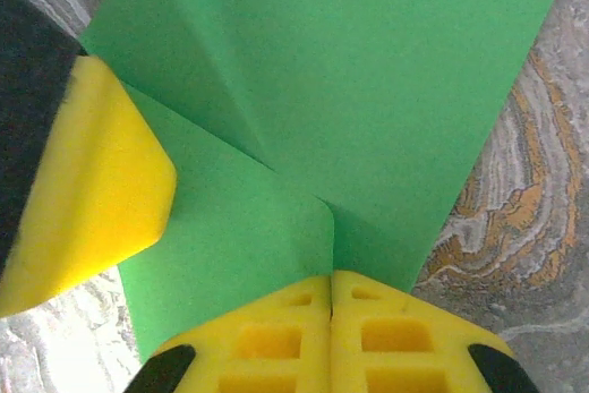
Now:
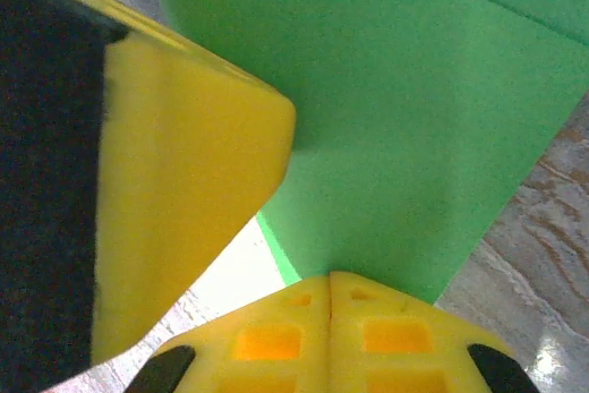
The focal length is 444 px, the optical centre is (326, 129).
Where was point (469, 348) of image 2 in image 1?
on the gripper
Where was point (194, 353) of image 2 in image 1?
on the gripper
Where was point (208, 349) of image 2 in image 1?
on the gripper
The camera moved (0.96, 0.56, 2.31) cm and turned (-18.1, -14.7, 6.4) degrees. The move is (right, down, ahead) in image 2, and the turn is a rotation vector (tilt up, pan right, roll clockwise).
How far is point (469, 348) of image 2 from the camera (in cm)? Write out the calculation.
Match in image 1: it moves with the camera, so can't triangulate
Depth by eye ≈ 6.2 cm
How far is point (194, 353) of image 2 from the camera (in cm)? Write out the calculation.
Match in image 1: it moves with the camera, so can't triangulate
Depth by eye ≈ 6.2 cm
